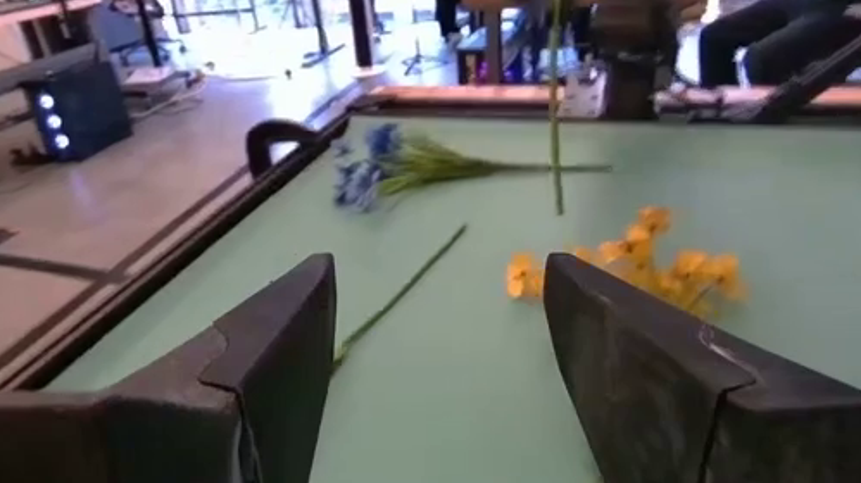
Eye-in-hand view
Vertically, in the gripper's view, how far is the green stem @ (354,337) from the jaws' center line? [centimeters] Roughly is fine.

down: 18 cm

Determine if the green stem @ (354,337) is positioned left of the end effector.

yep

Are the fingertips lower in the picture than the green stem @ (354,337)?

nope

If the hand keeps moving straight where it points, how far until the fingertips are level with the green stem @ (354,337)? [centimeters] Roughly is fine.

23 cm

